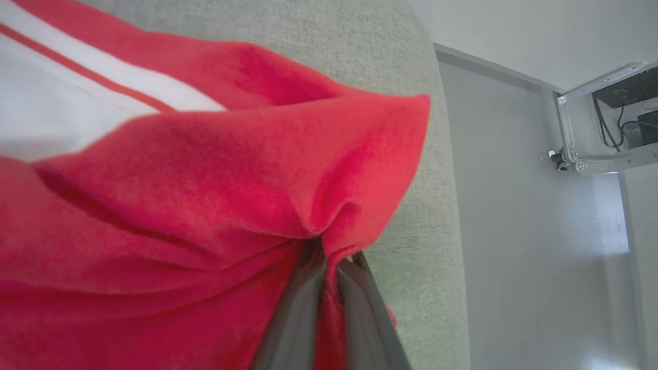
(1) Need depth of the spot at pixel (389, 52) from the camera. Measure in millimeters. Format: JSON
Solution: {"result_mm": 177}
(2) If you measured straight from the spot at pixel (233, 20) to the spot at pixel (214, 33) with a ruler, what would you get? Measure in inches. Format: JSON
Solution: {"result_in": 0.6}
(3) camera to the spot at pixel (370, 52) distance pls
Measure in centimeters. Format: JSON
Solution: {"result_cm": 17.6}
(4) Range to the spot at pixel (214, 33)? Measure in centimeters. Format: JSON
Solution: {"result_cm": 13.5}
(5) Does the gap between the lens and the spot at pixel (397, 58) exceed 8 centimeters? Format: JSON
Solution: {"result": true}
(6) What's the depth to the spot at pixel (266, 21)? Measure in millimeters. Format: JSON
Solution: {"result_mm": 149}
